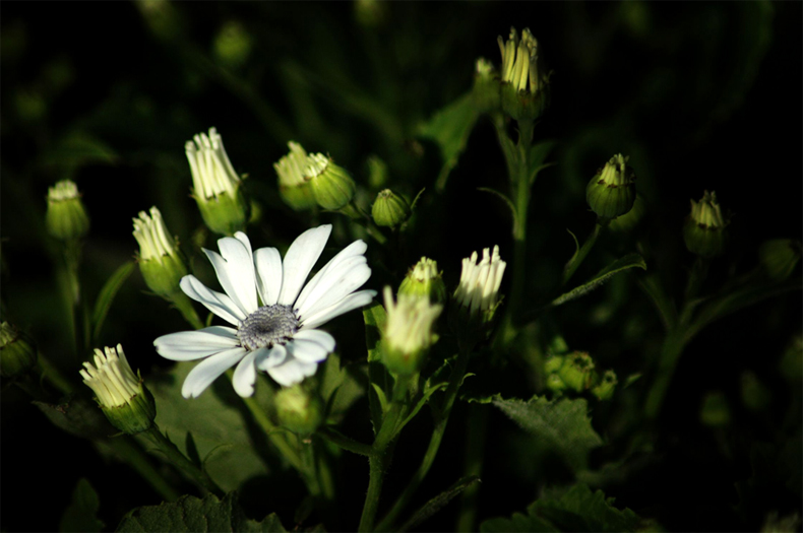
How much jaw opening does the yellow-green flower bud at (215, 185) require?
11 millimetres.

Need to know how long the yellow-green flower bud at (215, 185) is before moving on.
23 millimetres.

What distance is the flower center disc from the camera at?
207 millimetres.

